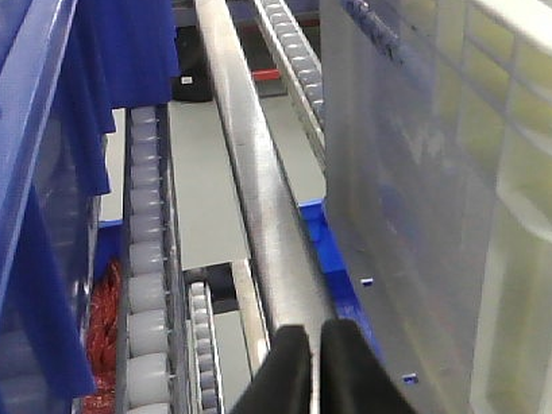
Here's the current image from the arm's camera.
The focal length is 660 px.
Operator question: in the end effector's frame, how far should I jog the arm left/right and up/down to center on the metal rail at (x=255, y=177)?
Move 3.3cm to the left and 7.3cm down.
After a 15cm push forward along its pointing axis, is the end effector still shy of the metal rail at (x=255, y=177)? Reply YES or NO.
YES.
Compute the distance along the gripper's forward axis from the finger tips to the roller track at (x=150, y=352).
Roughly 22.7cm ahead of the tips.
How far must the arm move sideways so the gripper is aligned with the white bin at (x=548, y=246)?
Maybe 6.9cm to the right.
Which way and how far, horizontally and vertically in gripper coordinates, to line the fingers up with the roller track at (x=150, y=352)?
Go 9.2cm to the left and 15.2cm down.
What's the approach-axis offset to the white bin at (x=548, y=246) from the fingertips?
The white bin at (x=548, y=246) is 7.4cm ahead.
